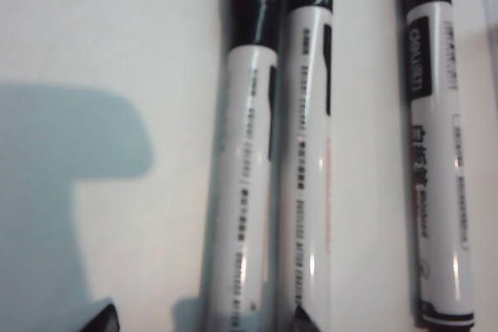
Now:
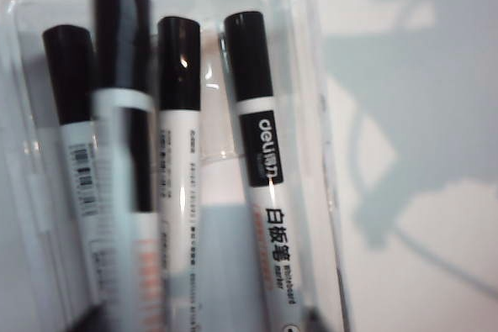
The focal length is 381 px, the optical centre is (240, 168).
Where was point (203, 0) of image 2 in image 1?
out of view
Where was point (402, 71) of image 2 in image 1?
out of view
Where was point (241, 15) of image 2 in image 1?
out of view
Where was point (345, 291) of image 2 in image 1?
out of view
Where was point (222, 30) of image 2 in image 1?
out of view
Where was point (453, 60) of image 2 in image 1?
out of view
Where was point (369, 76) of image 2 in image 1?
out of view
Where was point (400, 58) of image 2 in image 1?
out of view
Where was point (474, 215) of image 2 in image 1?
out of view
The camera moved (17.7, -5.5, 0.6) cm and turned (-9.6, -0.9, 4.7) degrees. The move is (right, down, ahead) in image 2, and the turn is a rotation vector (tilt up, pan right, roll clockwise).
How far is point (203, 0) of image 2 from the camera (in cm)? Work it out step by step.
In image 1: out of view, so can't triangulate
Depth ≈ 15.1 cm
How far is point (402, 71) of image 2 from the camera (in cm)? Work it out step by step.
In image 1: out of view, so can't triangulate
Depth ≈ 17.9 cm
